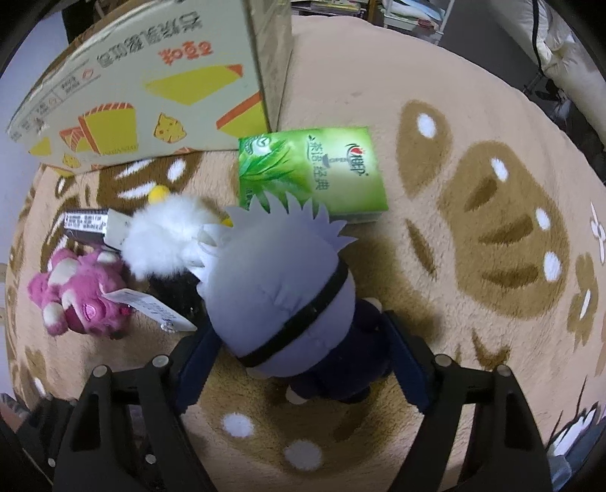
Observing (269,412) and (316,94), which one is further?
(316,94)

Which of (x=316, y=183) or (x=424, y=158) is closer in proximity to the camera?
(x=316, y=183)

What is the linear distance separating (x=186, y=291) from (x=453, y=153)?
0.659 ft

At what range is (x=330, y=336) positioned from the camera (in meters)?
0.09

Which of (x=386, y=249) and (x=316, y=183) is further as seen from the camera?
(x=386, y=249)

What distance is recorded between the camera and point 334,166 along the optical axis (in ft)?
0.36

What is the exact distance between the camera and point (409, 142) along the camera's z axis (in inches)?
5.61

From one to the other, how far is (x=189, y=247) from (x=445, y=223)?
0.15 meters

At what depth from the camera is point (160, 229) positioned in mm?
98

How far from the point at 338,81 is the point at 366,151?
103mm

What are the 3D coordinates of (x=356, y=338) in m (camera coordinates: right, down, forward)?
(0.024, 0.039, 0.097)

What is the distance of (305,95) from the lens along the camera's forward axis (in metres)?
0.15

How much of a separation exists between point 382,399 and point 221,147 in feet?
0.62

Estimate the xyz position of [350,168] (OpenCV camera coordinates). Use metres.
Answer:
(0.024, -0.041, 0.110)

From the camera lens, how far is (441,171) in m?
0.14

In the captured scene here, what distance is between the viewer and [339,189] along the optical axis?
109mm

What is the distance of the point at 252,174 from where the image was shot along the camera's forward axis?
4.37 inches

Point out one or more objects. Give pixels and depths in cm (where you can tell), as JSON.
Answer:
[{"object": "printed cardboard box", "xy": [144, 87], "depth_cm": 7.5}, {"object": "pink bear", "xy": [80, 299]}, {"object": "green tissue pack", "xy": [311, 170], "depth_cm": 11.0}, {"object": "white fluffy toy", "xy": [163, 242], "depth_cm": 9.6}, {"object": "pale-haired doll", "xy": [280, 288], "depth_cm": 8.2}, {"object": "paper tag", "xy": [152, 309], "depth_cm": 10.6}]
